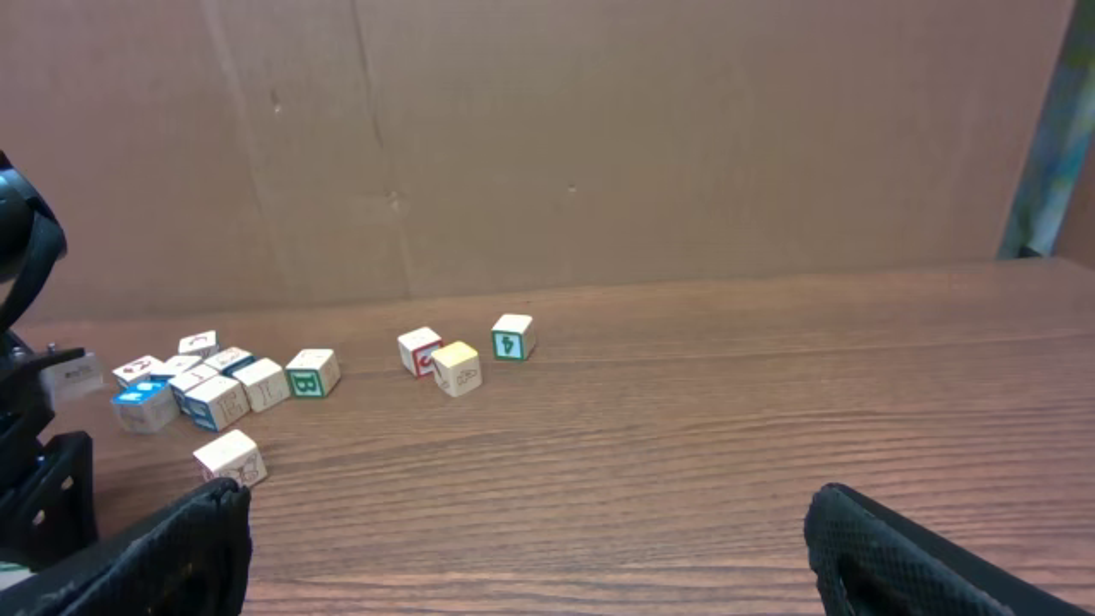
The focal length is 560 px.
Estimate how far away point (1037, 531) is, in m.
0.295
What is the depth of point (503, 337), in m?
0.491
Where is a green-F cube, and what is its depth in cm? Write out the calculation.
Location: (510, 334)
Edges: (514, 315), (514, 360)
Apparent span = 360 − 315 = 45 px
Physical span ≈ 4.0 cm
Depth = focal length × physical span ÷ apparent span = 560 × 4.0 ÷ 45 = 49.8 cm
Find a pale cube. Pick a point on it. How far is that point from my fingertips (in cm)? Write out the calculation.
Where the fingertips would meet: at (541, 509), depth ≈ 9.5 cm
Pale cube: at (264, 379), depth ≈ 45.0 cm
Ahead = object depth − fingertip depth = 45.0 − 9.5 = 35.5 cm
Right of the fingertips ≈ -22.6 cm
Down from the fingertips ≈ 2.5 cm
Distance = √(ahead² + right² + down²) = √(35.5² + (-22.6)² + 2.5²) = 42.2 cm
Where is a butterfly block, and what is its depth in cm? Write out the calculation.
Location: (420, 341)
Edges: (414, 330), (430, 372)
Apparent span = √((430 − 414)² + (372 − 330)²) = 45 px
Physical span ≈ 4.0 cm
Depth = focal length × physical span ÷ apparent span = 560 × 4.0 ÷ 45 = 49.8 cm
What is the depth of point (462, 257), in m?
0.629
